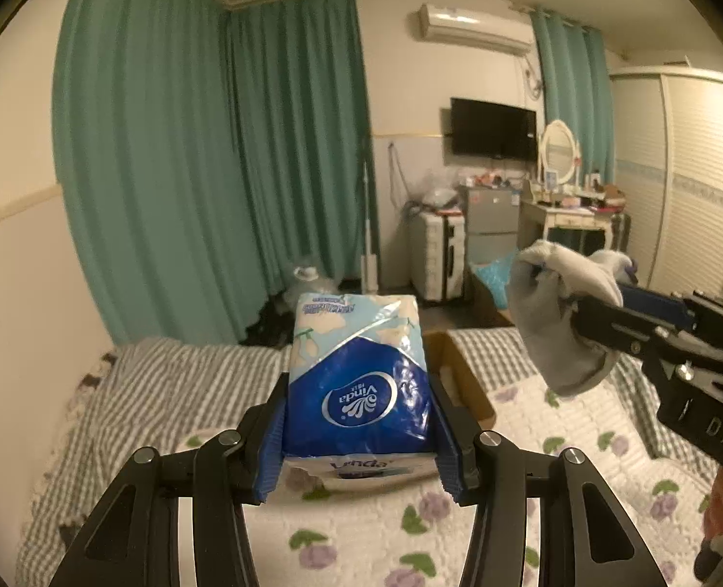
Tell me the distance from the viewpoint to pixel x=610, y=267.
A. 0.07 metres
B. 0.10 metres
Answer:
B
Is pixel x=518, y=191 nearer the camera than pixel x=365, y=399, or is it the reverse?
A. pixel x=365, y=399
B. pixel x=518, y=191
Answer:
A
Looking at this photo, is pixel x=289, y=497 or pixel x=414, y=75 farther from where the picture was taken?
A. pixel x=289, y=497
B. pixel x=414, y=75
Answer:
B
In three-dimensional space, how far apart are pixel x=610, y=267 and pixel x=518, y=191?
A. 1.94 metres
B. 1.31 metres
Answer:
A
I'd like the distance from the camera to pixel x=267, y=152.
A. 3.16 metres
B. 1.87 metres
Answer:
B
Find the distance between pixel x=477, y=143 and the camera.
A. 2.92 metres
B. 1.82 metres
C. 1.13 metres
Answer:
B
